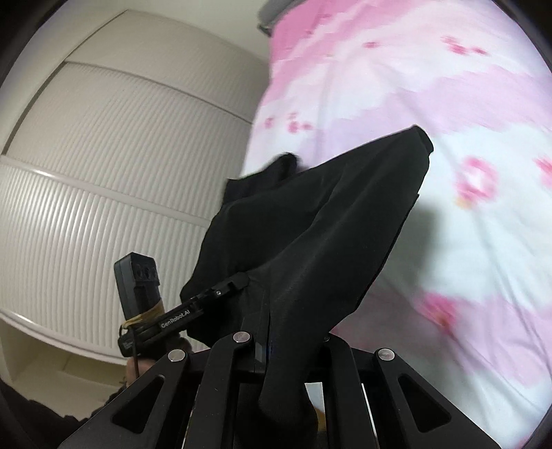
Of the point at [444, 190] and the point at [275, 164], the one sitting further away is the point at [275, 164].
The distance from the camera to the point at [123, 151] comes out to 94 cm.
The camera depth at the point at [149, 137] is 105 cm.
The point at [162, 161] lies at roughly 111 cm from the camera.
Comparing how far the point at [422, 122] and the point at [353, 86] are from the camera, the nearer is the point at [422, 122].
